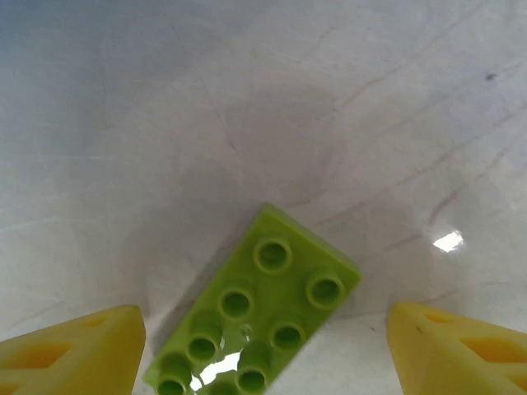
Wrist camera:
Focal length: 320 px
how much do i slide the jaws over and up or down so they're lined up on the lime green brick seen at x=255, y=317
3 mm to the left, 6 mm up.
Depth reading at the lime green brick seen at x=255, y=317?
86 mm.
